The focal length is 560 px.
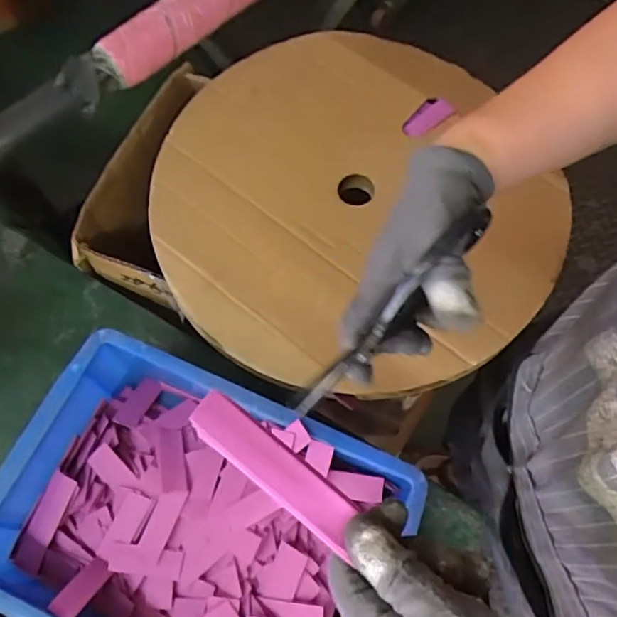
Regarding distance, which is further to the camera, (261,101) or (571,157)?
(261,101)

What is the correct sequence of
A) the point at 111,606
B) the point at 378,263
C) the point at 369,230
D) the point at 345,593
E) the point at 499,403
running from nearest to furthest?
the point at 345,593, the point at 378,263, the point at 111,606, the point at 499,403, the point at 369,230

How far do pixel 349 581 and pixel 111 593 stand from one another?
0.25 metres

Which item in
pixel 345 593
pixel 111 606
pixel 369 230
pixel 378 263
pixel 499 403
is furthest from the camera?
pixel 369 230

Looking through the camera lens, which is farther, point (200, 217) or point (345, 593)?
point (200, 217)

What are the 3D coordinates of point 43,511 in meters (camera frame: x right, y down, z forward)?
(-0.212, 0.162, 0.449)

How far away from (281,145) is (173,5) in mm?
154

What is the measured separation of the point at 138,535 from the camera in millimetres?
438

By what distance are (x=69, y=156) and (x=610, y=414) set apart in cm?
104.0

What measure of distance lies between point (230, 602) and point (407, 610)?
0.20 metres

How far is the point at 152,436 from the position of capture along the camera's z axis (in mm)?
470

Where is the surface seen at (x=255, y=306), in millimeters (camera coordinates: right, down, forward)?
(-47, -2, 494)

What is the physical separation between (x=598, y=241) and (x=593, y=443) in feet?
4.21

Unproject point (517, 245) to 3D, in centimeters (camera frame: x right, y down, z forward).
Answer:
(18.7, -5.6, 50.3)

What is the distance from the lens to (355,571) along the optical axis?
278 mm

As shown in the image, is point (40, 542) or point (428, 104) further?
point (428, 104)

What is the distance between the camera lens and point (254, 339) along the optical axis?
483 millimetres

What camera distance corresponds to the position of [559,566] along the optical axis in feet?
1.23

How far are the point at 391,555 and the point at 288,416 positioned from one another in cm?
18.4

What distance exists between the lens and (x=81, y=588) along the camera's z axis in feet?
1.36

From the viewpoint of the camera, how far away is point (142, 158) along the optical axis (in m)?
0.61

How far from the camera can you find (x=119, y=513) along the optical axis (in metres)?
0.45

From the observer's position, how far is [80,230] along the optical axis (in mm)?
568
